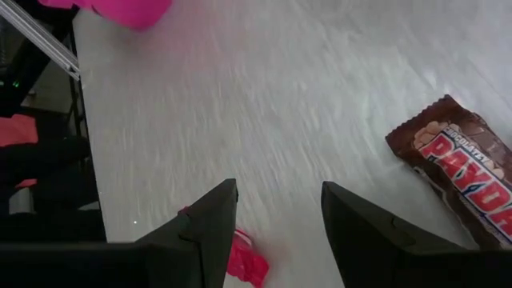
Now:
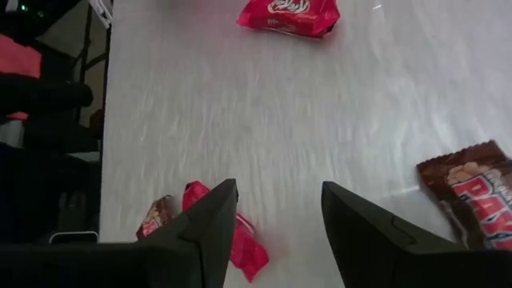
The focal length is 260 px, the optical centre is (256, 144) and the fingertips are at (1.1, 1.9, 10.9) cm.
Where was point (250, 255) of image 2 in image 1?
[251, 268]
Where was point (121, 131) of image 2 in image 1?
[111, 175]
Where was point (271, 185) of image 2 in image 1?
[257, 193]
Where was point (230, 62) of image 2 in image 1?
[192, 82]
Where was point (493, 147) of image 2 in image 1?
[448, 101]
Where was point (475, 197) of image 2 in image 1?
[441, 155]
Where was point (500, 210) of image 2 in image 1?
[466, 163]
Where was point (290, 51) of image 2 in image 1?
[242, 53]
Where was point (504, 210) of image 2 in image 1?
[470, 162]
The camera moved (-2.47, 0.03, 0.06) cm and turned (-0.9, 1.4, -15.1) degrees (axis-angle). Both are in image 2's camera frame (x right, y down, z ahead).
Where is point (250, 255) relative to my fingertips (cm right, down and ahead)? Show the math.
Match in image 1: (251, 268)
Lens distortion: small
Corrected for the turn = (251, 268) rotated by (0.9, -1.4, 15.1) degrees = (213, 257)
Disparity in x = 213 - 250 = -37 px
Pixels from centre = 213 - 256 = -43 px
Depth = (focal length × move right - pixels from centre × move ahead) / disparity = (260 × (-2.47) - (-43) × 0.06) / (-37) = (-642.2 - (-2.58)) / (-37) = -639.62 / (-37) = 17.3 cm
Right of the camera = (x - centre x) × depth / focal length = (250 - 256) × 17.3 / 260 = -0.4 cm
Down from the camera = (y - centre y) × depth / focal length = (255 - 144) × 17.3 / 260 = 7.4 cm
From the fingertips = (right, down, depth) - fingertips = (-0.4, 7.4, 17.3) - (1.1, 1.9, 10.9) = (-1.5, 5.5, 6.4) cm
Between the fingers? no
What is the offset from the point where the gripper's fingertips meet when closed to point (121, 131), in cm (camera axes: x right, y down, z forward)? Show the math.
Match in image 1: (111, 175)
Lens distortion: small
Corrected for the turn = (111, 175) rotated by (0.9, -1.4, 15.1) degrees = (100, 131)
Disparity in x = 100 - 121 = -21 px
Pixels from centre = 100 - 256 = -156 px
Depth = (focal length × move right - pixels from centre × move ahead) / disparity = (260 × (-2.47) - (-156) × 0.06) / (-21) = (-642.2 - (-9.36)) / (-21) = -632.84 / (-21) = 30.1 cm
Right of the camera ≈ -15.8 cm
Down from the camera ≈ -1.5 cm
From the fingertips = (right, down, depth) - fingertips = (-15.8, -1.5, 30.1) - (1.1, 1.9, 10.9) = (-16.9, -3.4, 19.2) cm
Between the fingers? no
